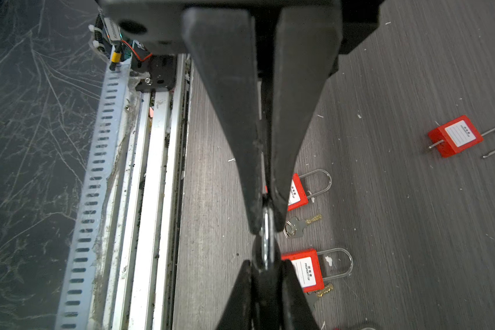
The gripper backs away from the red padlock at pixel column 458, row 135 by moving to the left.
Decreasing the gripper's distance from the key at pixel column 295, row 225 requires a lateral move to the right.
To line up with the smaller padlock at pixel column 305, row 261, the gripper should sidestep right.
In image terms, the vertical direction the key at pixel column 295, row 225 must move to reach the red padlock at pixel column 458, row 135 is up.
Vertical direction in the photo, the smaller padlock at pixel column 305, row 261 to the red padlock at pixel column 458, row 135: up.
